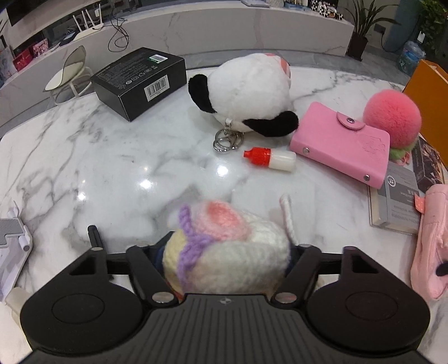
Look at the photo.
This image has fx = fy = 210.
If a claw at its widest opening fit the black box at (134, 82) with no room to spare, could it pick up the red cap at (259, 156)? Yes
Reading the photo row by row from the top, which of the white plush at (249, 86) or the red cap at (259, 156) would you reach first? The white plush
Would the black box at (134, 82) appear on the left or right if this photo were shown unmirrored? Left
Which one is the better candidate to cover up the other by being placed over it, the red cap at (259, 156) or the black box at (134, 82)? The black box
